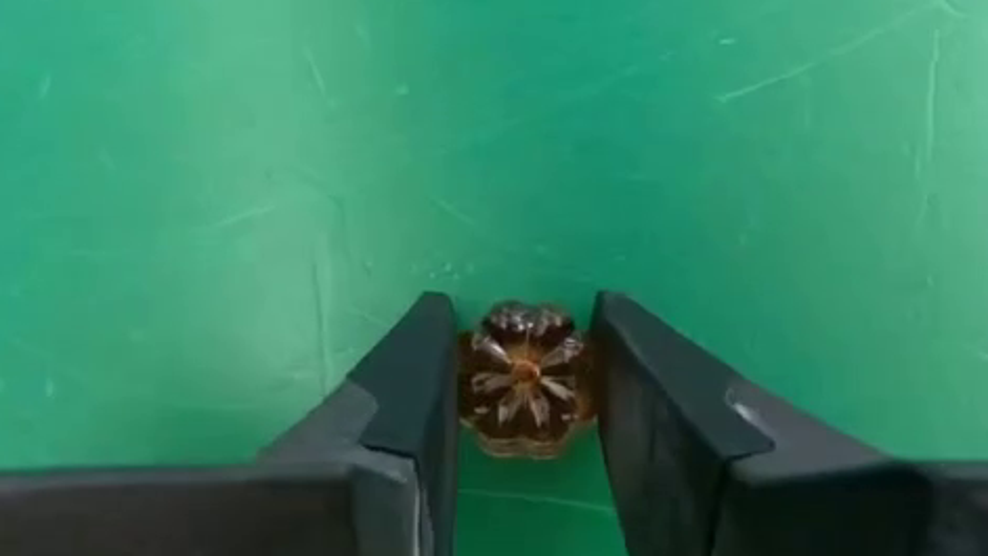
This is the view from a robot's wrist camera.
In this image, the depth of the tiny orange pumpkin-shaped plastic trinket is roughly 8 cm.
